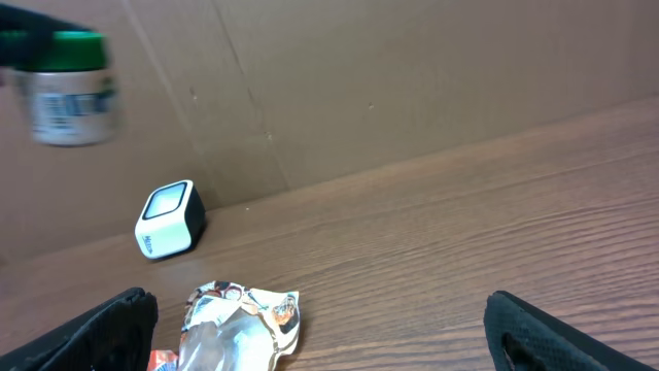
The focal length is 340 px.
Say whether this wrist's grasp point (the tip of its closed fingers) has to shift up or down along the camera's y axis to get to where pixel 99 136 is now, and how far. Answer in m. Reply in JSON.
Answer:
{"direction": "up", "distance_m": 0.074}

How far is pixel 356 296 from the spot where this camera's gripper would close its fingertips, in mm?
278

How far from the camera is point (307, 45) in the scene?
1.805 ft

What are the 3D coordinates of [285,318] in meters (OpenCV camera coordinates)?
(-0.040, 0.133, 0.329)

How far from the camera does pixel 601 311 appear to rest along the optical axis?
0.859 ft

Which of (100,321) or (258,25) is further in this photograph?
(258,25)

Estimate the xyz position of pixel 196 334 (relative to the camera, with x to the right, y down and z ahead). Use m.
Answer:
(-0.126, 0.145, 0.320)

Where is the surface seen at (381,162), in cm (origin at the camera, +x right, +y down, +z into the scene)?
(10.4, -4.1, 63.1)

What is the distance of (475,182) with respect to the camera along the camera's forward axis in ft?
1.588

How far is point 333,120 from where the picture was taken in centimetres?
60.2

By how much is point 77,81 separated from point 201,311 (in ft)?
0.781

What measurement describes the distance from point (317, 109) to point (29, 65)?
0.414 metres

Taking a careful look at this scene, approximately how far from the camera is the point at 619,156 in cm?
43.4

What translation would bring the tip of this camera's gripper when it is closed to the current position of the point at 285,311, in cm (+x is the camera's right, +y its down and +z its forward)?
(-4.1, 9.3, 23.9)

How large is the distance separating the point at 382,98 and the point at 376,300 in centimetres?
36.1

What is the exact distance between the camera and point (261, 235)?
539 millimetres

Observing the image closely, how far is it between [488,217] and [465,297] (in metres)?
0.130

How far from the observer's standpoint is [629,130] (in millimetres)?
481

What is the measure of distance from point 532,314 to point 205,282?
0.460 meters

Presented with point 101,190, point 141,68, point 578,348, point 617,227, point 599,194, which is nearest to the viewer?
point 578,348

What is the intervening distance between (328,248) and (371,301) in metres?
0.117

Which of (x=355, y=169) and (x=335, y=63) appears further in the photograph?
(x=355, y=169)

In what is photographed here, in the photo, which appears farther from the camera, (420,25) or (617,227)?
(420,25)

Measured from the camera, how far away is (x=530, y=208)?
1.298 feet

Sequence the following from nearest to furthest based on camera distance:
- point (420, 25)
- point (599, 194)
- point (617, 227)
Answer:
point (617, 227), point (599, 194), point (420, 25)

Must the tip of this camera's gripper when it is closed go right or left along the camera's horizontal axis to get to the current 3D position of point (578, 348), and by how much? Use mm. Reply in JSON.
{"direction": "right", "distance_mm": 48}

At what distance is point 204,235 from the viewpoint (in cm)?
60.4
